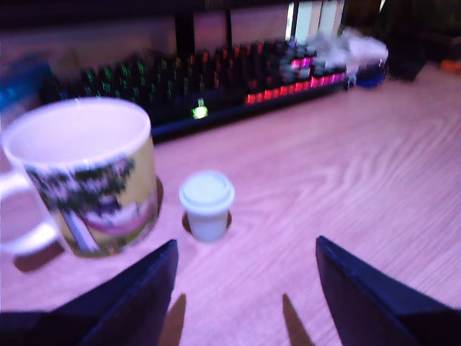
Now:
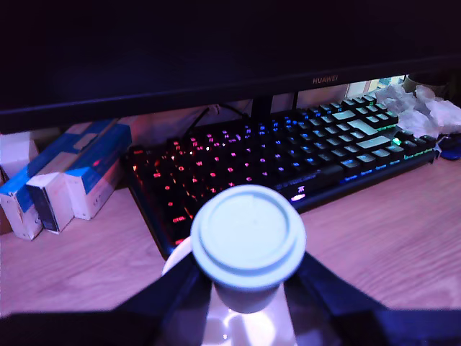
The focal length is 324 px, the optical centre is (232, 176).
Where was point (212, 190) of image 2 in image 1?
hidden
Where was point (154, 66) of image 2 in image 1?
out of view
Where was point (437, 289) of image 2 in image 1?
[316, 175]
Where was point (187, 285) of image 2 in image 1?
on the gripper
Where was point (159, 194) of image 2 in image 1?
hidden
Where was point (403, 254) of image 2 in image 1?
[294, 154]
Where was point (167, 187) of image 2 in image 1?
hidden
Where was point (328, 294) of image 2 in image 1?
on the gripper
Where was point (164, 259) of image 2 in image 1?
hidden
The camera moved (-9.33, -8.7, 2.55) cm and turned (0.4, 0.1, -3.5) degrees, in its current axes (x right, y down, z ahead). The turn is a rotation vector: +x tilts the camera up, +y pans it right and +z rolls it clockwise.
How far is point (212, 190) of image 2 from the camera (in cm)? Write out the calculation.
In image 1: hidden, so can't triangulate
Depth by eye ≈ 29.0 cm
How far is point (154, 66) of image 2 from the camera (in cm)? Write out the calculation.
In image 1: out of view, so can't triangulate
Depth by eye ≈ 23.5 cm
